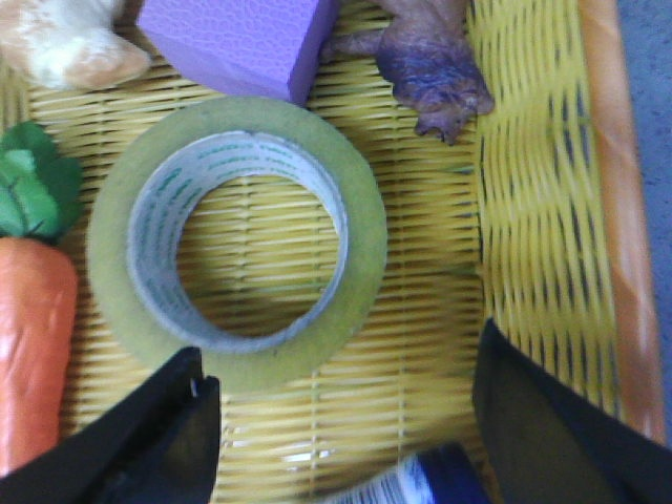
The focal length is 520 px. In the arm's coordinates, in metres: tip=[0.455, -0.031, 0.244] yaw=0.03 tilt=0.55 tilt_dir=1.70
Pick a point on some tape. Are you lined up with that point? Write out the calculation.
Tape: at (236, 244)
Spot straight below the gripper: (362, 360)
Error right in the image ≈ -0.057 m
Error up in the image ≈ 0.056 m
Image right, in the arm's axes = (cos(yaw), sin(yaw)) = (cos(0.03), sin(0.03)) = (1.000, 0.030)
Image up, in the arm's axes = (-sin(yaw), cos(yaw)) = (-0.030, 1.000)
Move = error right × image right + error up × image up = -0.057 × (1.000, 0.030) + 0.056 × (-0.030, 1.000) = (-0.059, 0.054) m
Goal = tip + move = (0.455, -0.031) + (-0.059, 0.054) = (0.396, 0.023) m
Length of the move = √((-0.059)² + 0.054²) = 0.080 m
Lined up (within 0.02 m)? 0.080 ≥ 0.02, so no
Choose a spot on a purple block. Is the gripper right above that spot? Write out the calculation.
Purple block: at (236, 42)
Spot straight below the gripper: (362, 360)
Error right in the image ≈ -0.040 m
Error up in the image ≈ 0.119 m
Image right, in the arm's axes = (cos(yaw), sin(yaw)) = (cos(0.03), sin(0.03)) = (1.000, 0.030)
Image up, in the arm's axes = (-sin(yaw), cos(yaw)) = (-0.030, 1.000)
Move = error right × image right + error up × image up = -0.040 × (1.000, 0.030) + 0.119 × (-0.030, 1.000) = (-0.044, 0.118) m
Goal = tip + move = (0.455, -0.031) + (-0.044, 0.118) = (0.411, 0.087) m
Length of the move = √((-0.044)² + 0.118²) = 0.126 m
Lined up (within 0.02 m)? 0.126 ≥ 0.02, so no
